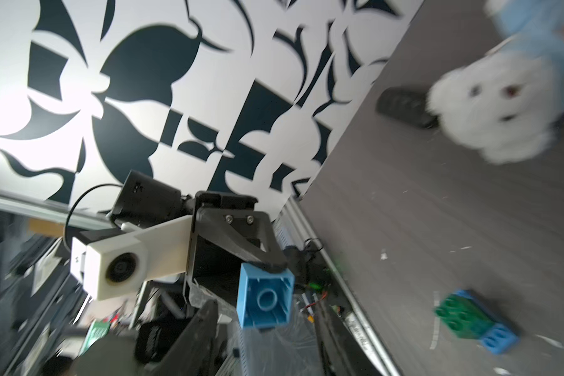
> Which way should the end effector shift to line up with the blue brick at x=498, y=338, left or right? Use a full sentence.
Relative to the end effector, the blue brick at x=498, y=338 falls on the right.
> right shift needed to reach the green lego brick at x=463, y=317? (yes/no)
Yes.
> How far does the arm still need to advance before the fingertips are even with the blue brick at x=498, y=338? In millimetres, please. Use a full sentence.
The remaining forward travel before the fingers are even with the blue brick at x=498, y=338 is 90 mm.
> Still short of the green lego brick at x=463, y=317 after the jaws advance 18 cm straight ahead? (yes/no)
No.
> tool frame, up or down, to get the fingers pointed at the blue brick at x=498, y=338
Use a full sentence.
For pointing at the blue brick at x=498, y=338, the required vertical shift in the gripper's frame is down.
